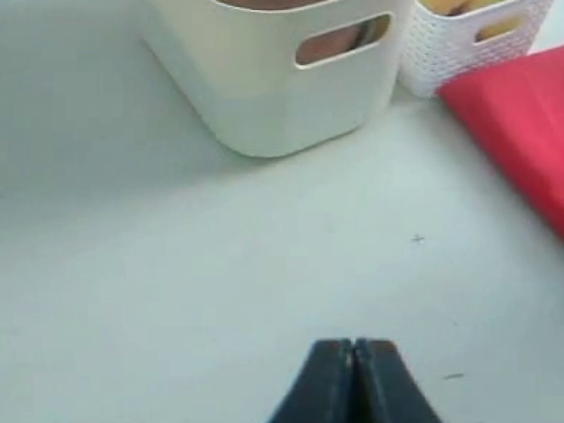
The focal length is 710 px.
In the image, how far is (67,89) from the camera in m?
0.585

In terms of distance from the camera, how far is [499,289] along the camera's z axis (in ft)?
1.555

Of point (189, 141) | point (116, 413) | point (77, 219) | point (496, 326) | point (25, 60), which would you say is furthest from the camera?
point (25, 60)

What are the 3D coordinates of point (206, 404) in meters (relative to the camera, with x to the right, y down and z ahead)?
(-0.043, 0.112, 0.422)

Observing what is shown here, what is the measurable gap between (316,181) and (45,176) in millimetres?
192

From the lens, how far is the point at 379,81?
0.528 meters

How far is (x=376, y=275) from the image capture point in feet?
1.572

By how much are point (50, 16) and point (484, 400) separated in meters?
0.479

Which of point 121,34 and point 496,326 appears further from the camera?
point 121,34

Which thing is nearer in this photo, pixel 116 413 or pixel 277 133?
pixel 116 413

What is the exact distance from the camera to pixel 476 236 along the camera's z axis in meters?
0.502

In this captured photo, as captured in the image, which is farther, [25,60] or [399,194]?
[25,60]

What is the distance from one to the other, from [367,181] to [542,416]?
0.676ft

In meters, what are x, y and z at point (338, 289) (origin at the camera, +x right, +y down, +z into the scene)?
(0.038, 0.051, 0.472)

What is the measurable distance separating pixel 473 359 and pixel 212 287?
0.173 m

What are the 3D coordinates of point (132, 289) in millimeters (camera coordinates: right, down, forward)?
(-95, 49, 470)

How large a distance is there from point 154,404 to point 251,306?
0.084m

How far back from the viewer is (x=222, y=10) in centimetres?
43.1

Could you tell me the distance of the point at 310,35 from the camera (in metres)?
0.449

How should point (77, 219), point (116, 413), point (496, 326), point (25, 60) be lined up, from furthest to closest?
point (25, 60) > point (77, 219) > point (496, 326) > point (116, 413)

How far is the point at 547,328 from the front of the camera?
45.6cm

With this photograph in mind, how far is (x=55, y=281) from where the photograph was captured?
0.474 metres

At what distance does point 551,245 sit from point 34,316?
348 millimetres
